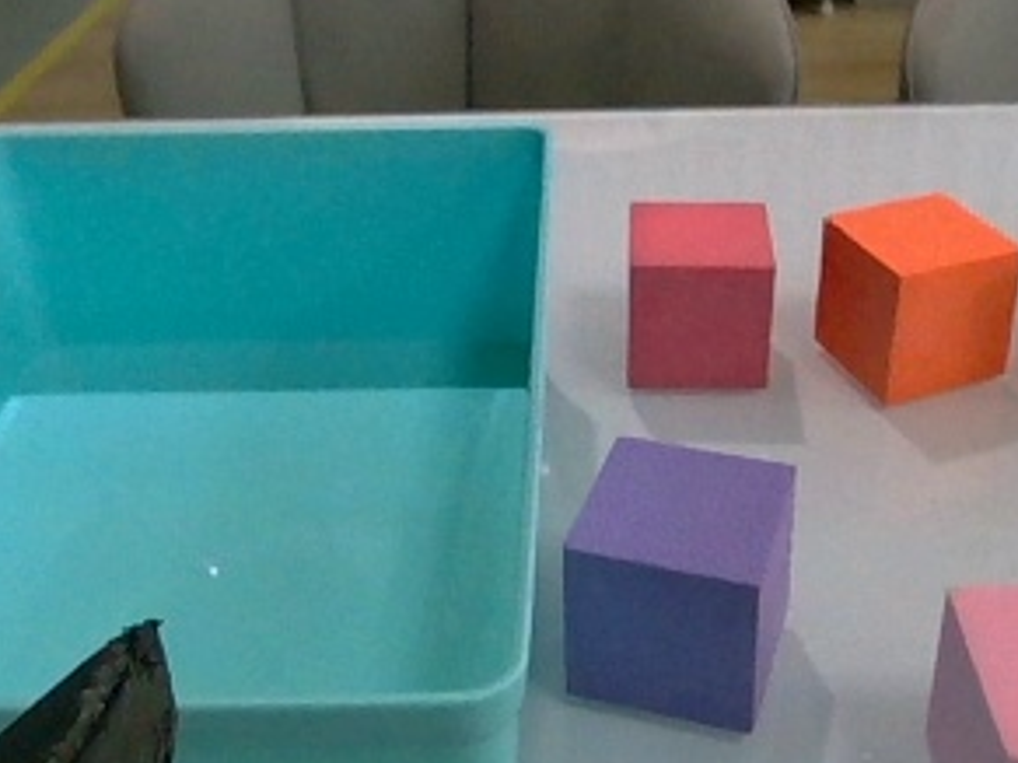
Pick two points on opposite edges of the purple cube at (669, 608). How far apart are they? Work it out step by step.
Real span ≈ 8.0 cm
Endpoints: (652, 713), (696, 451)
Apparent span = √((696 - 652)² + (713 - 451)²) = 266 px
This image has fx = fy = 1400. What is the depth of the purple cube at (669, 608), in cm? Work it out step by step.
Depth = focal length × real span / apparent span = 1400 × 8.0 / 266 = 42.1 cm
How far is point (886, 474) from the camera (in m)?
0.54
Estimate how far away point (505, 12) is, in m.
1.04
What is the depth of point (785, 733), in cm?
42.5
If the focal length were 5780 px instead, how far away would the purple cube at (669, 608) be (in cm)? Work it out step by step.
Depth = focal length × real span / apparent span = 5780 × 8.0 / 266 = 173.8 cm
